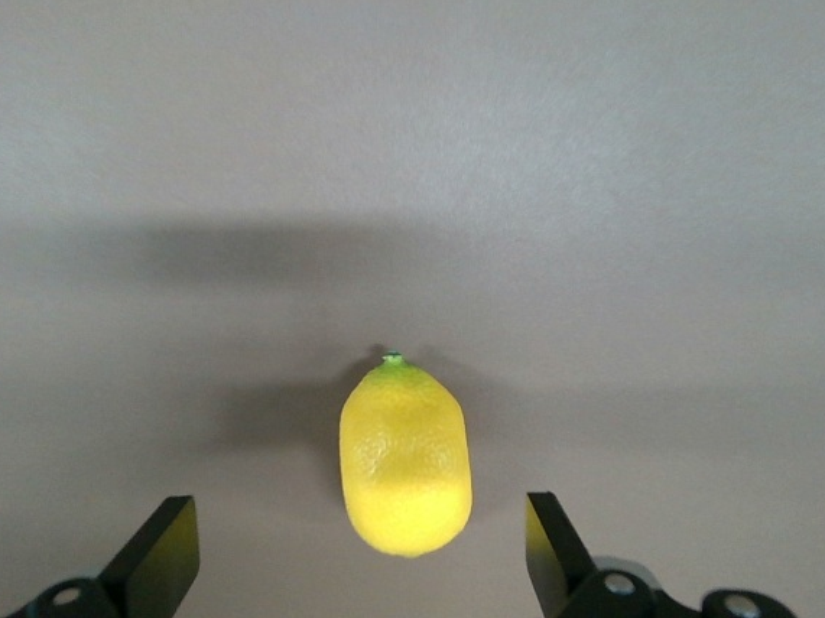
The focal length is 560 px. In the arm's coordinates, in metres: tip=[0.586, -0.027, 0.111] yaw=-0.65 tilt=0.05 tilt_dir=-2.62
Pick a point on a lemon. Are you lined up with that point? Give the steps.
Lemon: pixel (406, 454)
Spot straight below the gripper: (373, 424)
Error right in the picture ≈ 0.013 m
Error up in the picture ≈ -0.010 m
Picture right, in the arm's axes = (cos(yaw), sin(yaw)) = (cos(-0.65), sin(-0.65)) = (0.796, -0.605)
Picture up, in the arm's axes = (-sin(yaw), cos(yaw)) = (0.605, 0.796)
Move = error right × picture right + error up × picture up = 0.013 × (0.796, -0.605) + (-0.010) × (0.605, 0.796) = (0.004, -0.016) m
Target = tip + move = (0.586, -0.027) + (0.004, -0.016) = (0.590, -0.043) m
Length of the move = √(0.004² + (-0.016)²) = 0.016 m
Lined up (within 0.02 m)? 0.016 < 0.02, so yes
